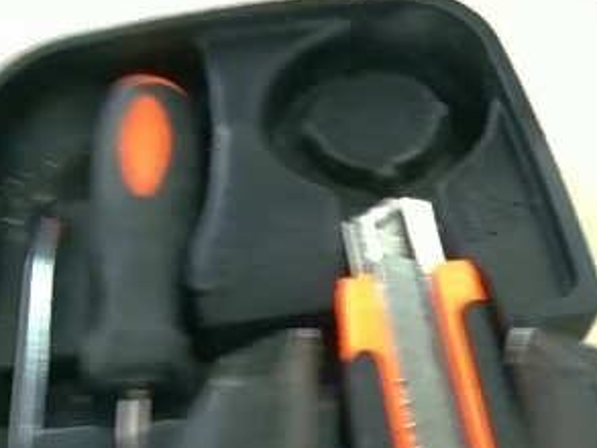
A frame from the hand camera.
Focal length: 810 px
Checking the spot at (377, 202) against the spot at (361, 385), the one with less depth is the spot at (361, 385).
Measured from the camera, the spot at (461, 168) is 18.8 cm away.
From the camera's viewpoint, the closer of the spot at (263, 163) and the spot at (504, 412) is the spot at (504, 412).
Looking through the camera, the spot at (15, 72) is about 22.0 cm away.
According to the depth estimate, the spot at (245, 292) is 17.9 cm from the camera.
